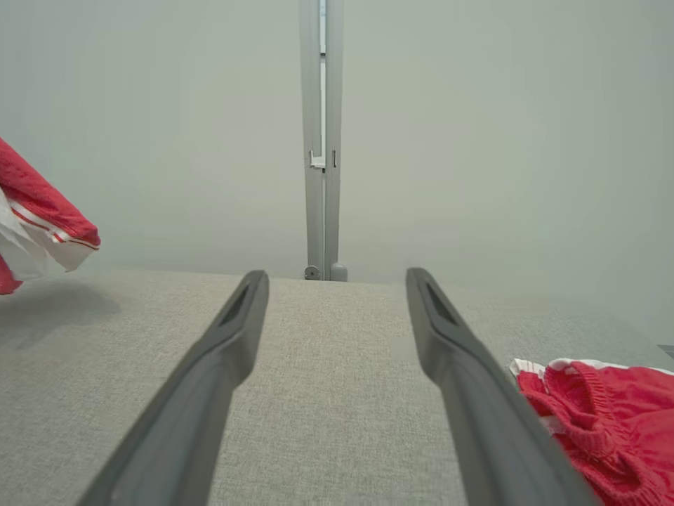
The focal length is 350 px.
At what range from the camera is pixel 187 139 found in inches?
28.43

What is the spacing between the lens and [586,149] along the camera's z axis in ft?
2.208

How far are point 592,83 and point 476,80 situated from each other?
0.206m

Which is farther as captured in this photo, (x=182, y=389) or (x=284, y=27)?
(x=284, y=27)

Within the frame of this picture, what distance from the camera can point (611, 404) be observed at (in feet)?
0.870

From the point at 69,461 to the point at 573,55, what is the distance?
0.874 m

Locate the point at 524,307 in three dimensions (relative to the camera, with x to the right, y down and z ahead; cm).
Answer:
(24.0, 7.0, 45.2)

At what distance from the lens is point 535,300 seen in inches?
18.81

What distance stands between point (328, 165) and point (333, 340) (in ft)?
1.530

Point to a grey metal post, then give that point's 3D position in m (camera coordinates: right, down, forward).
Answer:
(332, 140), at (-0.010, -0.233, 0.715)

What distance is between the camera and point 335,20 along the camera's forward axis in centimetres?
62.5

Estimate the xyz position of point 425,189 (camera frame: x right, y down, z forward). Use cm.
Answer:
(18.5, -13.4, 73.8)

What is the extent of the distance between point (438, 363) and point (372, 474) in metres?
0.200

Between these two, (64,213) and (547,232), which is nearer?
(64,213)

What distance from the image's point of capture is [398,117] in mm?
685

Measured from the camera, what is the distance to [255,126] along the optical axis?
702mm

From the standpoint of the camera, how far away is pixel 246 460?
24.2cm

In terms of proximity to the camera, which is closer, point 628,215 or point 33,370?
point 33,370
